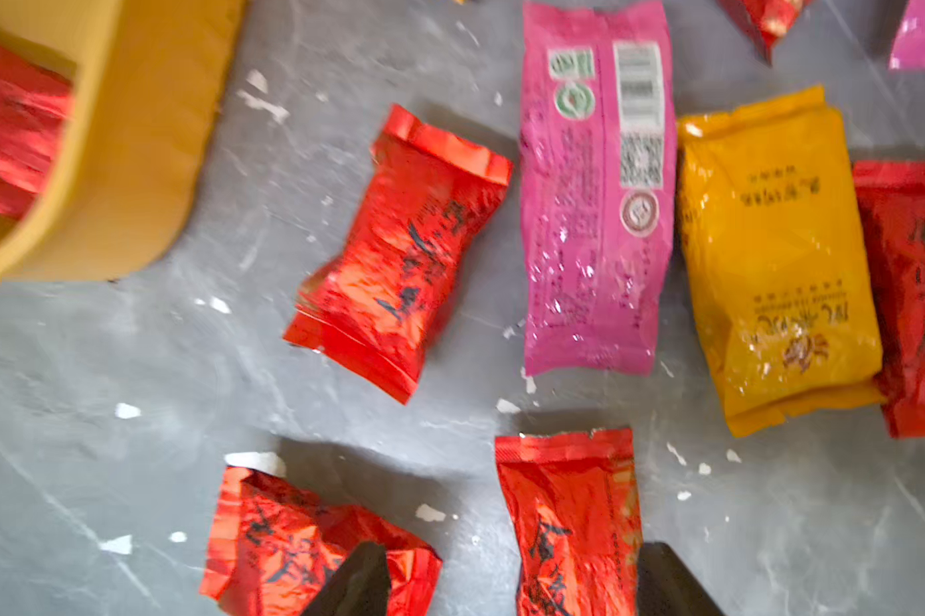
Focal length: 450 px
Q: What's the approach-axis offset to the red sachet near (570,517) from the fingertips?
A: 54 mm
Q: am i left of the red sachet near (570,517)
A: yep
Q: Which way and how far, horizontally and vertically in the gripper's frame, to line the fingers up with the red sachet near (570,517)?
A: right by 23 mm, then down by 49 mm
